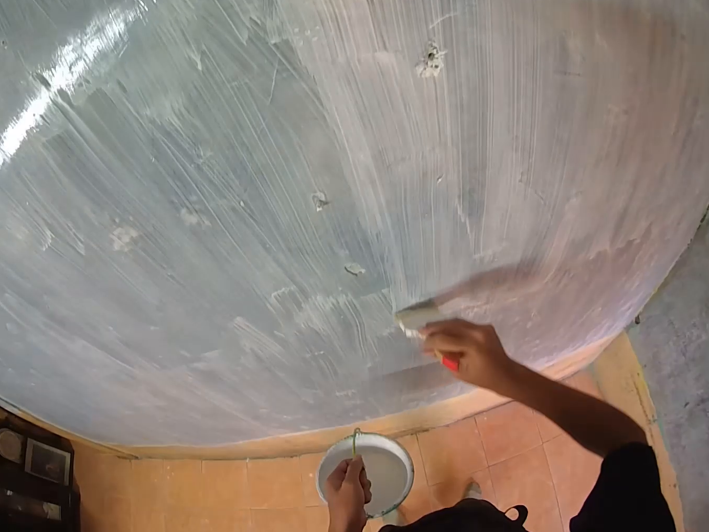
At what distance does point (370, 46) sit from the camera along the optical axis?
22.6 centimetres

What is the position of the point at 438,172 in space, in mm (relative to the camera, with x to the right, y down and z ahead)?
(96, -104, 344)

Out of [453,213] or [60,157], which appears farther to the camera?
[453,213]

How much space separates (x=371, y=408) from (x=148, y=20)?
1073mm

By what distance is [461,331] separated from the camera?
0.399 metres

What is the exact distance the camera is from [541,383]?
1.153ft

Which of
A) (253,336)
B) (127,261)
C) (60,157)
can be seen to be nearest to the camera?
(60,157)

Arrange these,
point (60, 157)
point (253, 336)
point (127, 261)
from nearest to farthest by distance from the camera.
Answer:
point (60, 157) < point (127, 261) < point (253, 336)

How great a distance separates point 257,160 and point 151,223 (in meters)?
0.150

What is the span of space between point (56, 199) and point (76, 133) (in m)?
0.100

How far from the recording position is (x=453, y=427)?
1.403 meters

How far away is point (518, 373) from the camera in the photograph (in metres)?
0.367

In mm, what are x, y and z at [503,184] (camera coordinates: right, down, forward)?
(190, -102, 370)

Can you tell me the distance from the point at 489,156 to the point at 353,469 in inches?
18.34

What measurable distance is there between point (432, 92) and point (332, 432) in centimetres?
119.3

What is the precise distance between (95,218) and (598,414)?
2.343ft

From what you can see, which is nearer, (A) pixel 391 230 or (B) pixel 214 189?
(B) pixel 214 189

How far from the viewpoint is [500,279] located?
0.537 meters

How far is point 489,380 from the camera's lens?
1.248ft

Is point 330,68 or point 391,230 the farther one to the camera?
point 391,230

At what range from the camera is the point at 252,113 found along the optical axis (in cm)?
25.4

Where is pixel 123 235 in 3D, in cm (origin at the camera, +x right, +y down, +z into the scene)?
(-27.4, -3.8, 31.3)

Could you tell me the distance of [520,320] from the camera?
68.2cm
